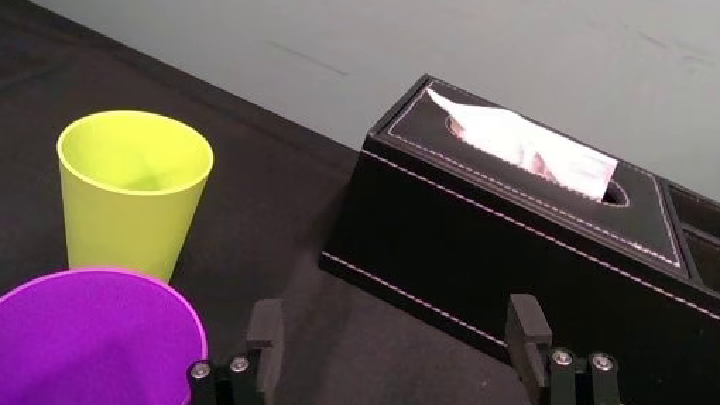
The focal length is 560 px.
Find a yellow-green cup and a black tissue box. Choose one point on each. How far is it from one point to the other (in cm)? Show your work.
Yellow-green cup: pixel (136, 168), depth ≈ 27.1 cm
Black tissue box: pixel (654, 275), depth ≈ 26.4 cm
Difference in the image plane ≈ 25.5 cm
Depth difference = 27.1 - 26.4 = 0.7 cm
Total distance = √(difference in the image plane² + depth difference²) = √(25.5² + 0.7²) = 25.5 cm
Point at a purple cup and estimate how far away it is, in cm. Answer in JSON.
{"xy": [67, 373], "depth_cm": 18.4}
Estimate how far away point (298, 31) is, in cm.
73.1
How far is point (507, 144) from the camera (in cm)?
32.7
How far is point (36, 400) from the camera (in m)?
0.180
